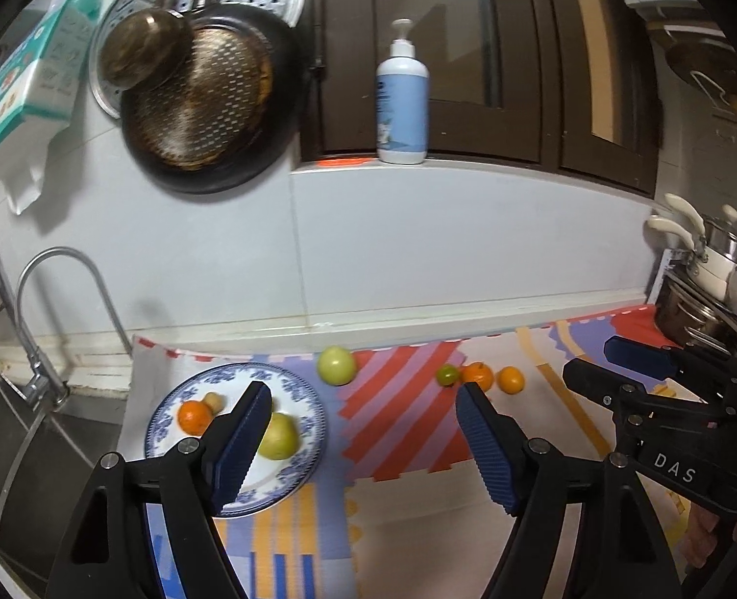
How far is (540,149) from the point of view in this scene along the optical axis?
0.376 m

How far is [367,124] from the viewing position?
0.342 m

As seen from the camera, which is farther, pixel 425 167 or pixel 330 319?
pixel 330 319

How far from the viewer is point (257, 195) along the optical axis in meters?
0.306

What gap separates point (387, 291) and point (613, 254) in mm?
425

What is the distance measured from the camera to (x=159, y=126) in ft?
0.690

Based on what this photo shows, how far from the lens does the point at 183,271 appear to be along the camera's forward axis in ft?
1.095

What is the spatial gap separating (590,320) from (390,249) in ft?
1.297

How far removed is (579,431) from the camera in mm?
267

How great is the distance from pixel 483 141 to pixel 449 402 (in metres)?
0.355

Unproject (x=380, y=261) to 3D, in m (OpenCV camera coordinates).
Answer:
(0.014, -0.046, 0.367)

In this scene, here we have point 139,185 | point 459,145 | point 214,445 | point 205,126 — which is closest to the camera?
point 214,445

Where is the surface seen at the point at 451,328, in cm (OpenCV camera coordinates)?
(11.6, 4.0, 41.1)

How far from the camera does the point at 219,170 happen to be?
25.8 cm

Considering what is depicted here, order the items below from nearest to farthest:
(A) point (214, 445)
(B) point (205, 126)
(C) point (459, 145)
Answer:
(A) point (214, 445) < (B) point (205, 126) < (C) point (459, 145)

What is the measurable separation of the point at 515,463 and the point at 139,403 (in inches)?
14.84

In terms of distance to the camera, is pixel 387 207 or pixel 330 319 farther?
pixel 330 319

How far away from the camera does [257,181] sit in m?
0.298

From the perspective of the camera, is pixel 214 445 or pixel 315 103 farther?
pixel 315 103

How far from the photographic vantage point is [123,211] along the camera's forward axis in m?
0.279

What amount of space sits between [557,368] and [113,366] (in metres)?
0.701

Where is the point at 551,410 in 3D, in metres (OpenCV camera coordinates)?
(0.225, 0.134, 0.302)

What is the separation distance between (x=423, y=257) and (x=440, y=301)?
7.3 centimetres
